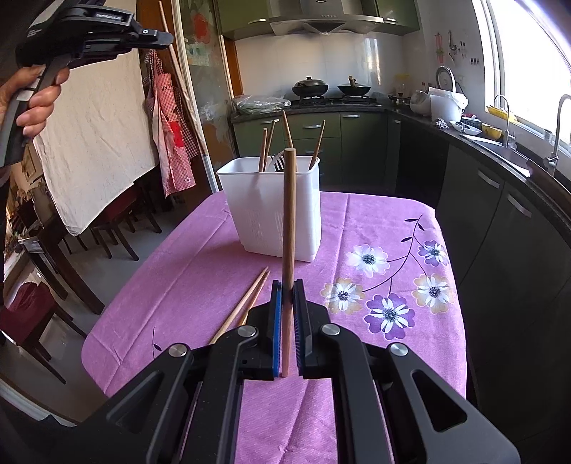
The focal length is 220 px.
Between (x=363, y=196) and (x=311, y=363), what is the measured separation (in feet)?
1.602

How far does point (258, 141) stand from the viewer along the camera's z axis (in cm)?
171.5

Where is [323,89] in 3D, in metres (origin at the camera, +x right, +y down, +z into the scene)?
(0.338, -1.242, 1.551)

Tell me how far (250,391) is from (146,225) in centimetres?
232.8

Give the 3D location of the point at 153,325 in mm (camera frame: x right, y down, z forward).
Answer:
(-208, 144, 287)

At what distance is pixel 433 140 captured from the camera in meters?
0.880

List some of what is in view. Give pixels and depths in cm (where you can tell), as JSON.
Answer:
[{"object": "bin", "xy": [269, 207], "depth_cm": 30.7}, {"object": "stick", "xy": [289, 221]}]

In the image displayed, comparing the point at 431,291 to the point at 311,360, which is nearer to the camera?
the point at 311,360

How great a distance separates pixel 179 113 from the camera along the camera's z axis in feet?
3.485

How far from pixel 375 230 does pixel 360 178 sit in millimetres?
1628

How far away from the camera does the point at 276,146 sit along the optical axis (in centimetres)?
173.2

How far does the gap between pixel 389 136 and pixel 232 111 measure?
1.340 metres

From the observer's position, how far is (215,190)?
4.501 feet

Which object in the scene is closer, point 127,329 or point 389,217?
point 127,329

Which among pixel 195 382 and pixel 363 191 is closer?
pixel 195 382

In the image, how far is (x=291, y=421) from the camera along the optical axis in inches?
6.73

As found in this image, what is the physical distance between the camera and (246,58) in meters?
1.642

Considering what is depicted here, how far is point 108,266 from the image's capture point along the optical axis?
5.160 feet
